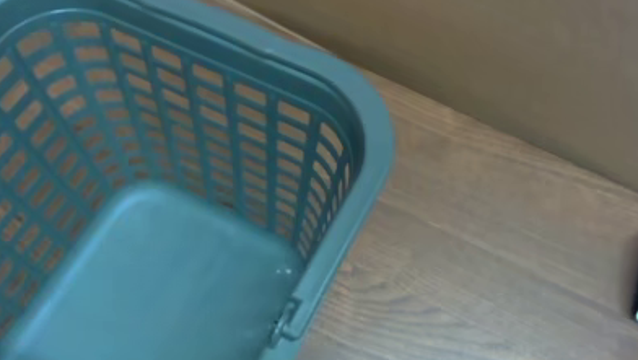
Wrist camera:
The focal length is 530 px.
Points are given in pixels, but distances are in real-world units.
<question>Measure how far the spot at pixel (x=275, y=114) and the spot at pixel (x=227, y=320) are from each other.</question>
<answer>Best guess: 0.246 metres.</answer>
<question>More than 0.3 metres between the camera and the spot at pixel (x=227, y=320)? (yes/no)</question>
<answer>yes</answer>
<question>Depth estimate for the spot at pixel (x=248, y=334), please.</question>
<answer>Approximately 0.525 metres.</answer>
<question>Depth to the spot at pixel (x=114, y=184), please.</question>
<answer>0.572 metres.</answer>
